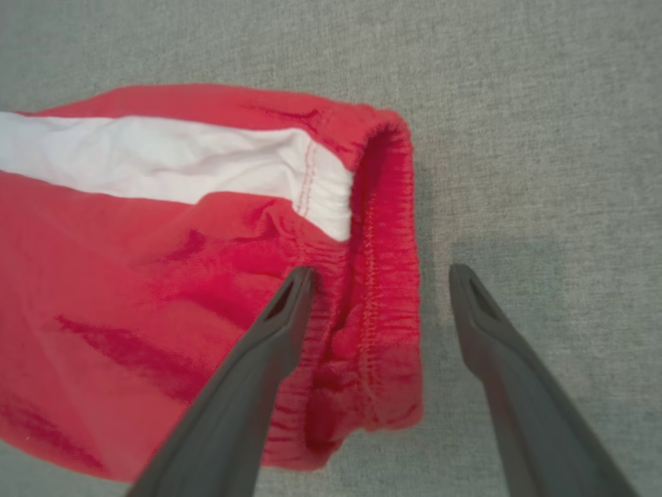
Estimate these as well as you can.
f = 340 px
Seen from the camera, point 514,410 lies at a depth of 62 millimeters.
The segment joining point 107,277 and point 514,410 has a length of 166 millimeters.
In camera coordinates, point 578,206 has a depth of 111 millimeters.
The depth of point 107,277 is 159 millimeters.
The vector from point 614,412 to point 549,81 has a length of 122 millimeters.
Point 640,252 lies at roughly 104 millimeters from the camera.
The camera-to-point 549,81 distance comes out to 116 millimeters.
